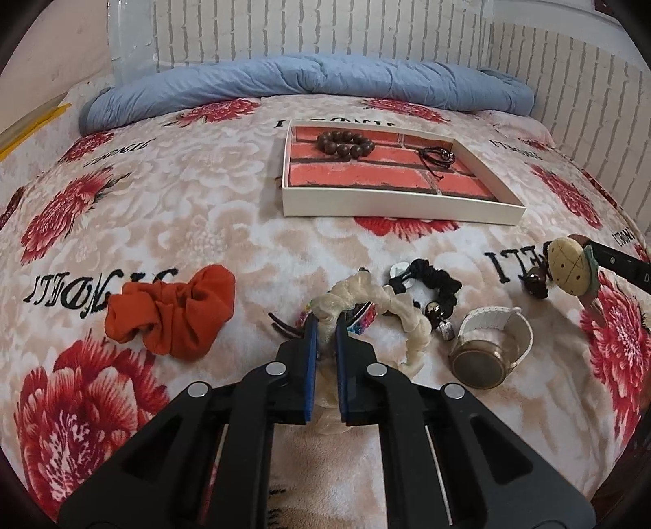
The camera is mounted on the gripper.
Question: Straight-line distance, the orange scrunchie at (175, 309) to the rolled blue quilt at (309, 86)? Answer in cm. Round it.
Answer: 83 centimetres

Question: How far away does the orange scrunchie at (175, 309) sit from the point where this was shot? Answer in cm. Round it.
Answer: 14 centimetres

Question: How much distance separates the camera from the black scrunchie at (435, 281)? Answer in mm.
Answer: 196 millimetres

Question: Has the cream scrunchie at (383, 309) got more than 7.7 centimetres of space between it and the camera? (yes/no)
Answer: yes

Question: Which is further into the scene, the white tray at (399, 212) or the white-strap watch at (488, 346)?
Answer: the white tray

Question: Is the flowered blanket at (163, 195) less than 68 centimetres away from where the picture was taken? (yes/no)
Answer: yes

